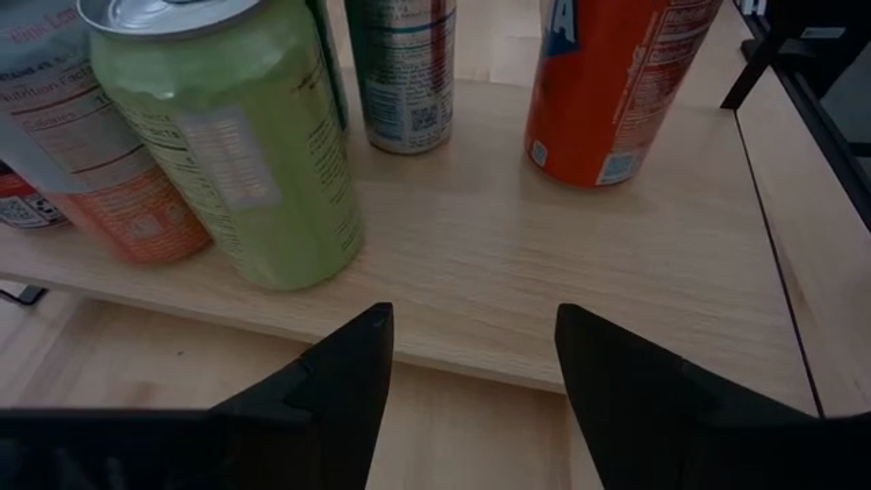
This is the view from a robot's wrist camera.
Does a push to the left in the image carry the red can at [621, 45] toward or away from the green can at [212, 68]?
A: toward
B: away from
A

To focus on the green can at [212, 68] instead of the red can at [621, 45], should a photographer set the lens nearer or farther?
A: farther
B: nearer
B

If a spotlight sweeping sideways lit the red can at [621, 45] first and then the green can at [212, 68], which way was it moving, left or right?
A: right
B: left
B

